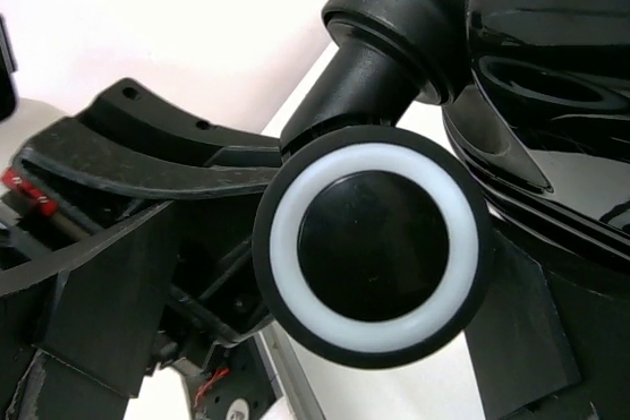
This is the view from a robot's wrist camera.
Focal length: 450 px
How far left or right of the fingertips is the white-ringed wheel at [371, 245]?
Right: 1.5 centimetres
